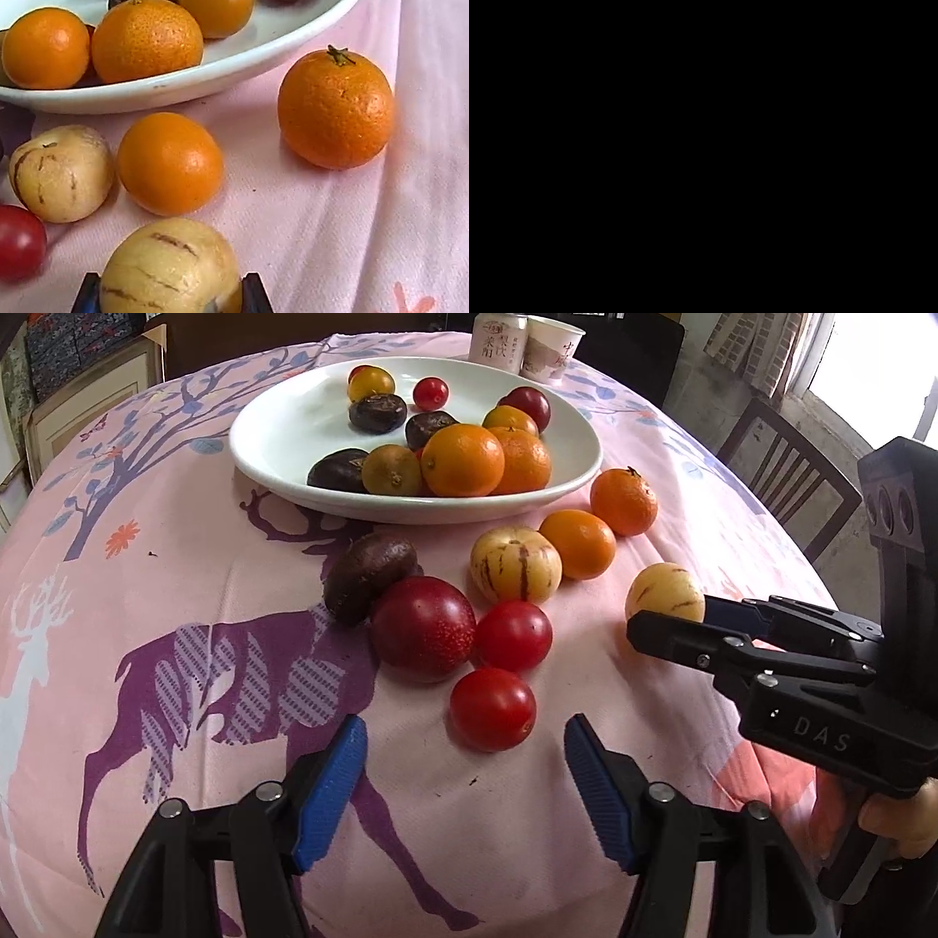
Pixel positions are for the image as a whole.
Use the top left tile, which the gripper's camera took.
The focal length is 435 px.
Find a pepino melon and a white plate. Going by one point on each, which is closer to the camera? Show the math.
Pepino melon: pixel (171, 294), depth ≈ 9.8 cm
White plate: pixel (312, 34), depth ≈ 15.8 cm
Comparison: 9.8 < 15.8
Closer: pepino melon
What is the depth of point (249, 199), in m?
0.159
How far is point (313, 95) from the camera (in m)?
0.141
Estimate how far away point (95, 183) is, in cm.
15.7
